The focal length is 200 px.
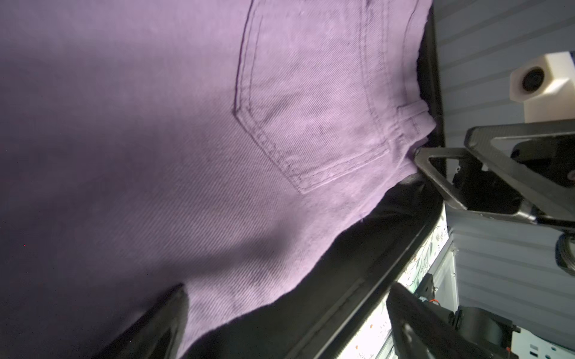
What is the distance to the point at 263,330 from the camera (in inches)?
5.54

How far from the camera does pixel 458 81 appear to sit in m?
0.522

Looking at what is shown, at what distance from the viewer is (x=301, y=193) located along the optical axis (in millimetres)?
131

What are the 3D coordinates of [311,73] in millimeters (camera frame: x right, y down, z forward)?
(16, -70, 141)

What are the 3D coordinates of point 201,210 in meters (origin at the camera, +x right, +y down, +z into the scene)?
(-0.041, 0.014, 0.097)

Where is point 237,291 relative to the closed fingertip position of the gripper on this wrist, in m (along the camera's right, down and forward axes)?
(-0.024, 0.000, 0.003)

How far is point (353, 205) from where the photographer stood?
0.514 feet

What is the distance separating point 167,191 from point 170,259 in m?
0.028

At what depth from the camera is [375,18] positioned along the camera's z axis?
172mm

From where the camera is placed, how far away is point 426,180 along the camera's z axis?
0.853 ft

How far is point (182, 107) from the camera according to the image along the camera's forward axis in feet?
0.314

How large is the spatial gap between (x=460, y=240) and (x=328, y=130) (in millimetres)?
728

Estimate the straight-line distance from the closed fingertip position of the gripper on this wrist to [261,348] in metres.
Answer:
0.066

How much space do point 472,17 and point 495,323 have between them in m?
0.611

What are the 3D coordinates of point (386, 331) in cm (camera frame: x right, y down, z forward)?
(18.4, 26.5, 37.7)

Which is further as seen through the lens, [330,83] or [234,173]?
[330,83]

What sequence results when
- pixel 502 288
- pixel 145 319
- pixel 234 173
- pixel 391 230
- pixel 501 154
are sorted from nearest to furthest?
pixel 145 319 → pixel 234 173 → pixel 501 154 → pixel 391 230 → pixel 502 288

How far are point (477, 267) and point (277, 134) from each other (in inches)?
31.91

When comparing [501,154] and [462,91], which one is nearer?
[501,154]

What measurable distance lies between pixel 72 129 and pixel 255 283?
3.88 inches

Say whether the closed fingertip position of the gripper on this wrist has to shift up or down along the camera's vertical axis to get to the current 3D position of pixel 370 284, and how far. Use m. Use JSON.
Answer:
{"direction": "down", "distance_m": 0.028}

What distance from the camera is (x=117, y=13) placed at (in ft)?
0.250

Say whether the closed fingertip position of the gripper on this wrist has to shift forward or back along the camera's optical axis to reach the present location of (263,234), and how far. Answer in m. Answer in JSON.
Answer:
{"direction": "forward", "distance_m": 0.019}

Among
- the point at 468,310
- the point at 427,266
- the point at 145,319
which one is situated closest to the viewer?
the point at 145,319

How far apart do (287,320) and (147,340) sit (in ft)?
0.331

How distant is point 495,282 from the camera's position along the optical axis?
588 mm
